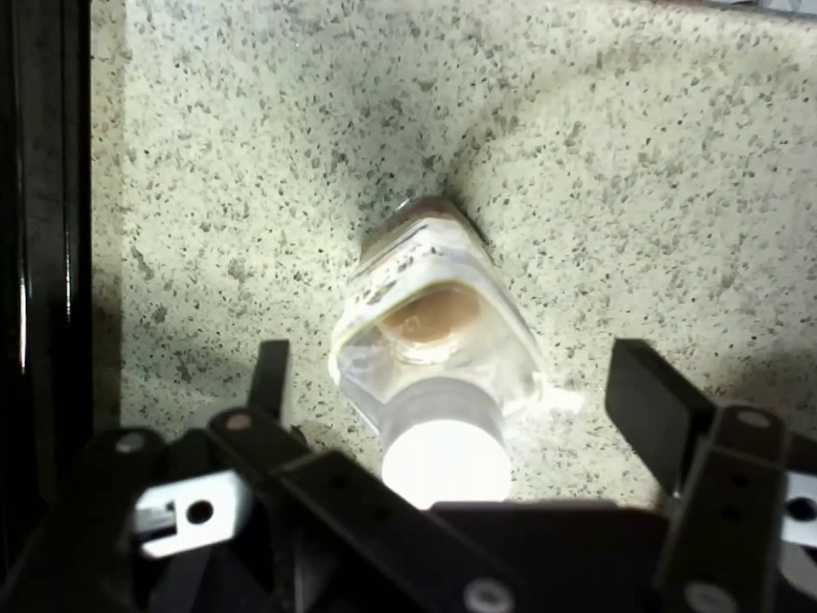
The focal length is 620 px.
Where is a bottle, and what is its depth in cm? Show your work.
Position in the image: (434, 367)
Edges: (351, 401), (521, 317)
Apparent size = sqrt((521 - 351)**2 + (401 - 317)**2) = 190 px
Physical size ~ 5.8 cm
Depth = focal length * physical size / apparent size = 620 * 5.8 / 190 = 18.9 cm
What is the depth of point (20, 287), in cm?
32.8
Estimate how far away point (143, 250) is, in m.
0.364
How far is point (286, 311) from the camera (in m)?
0.368
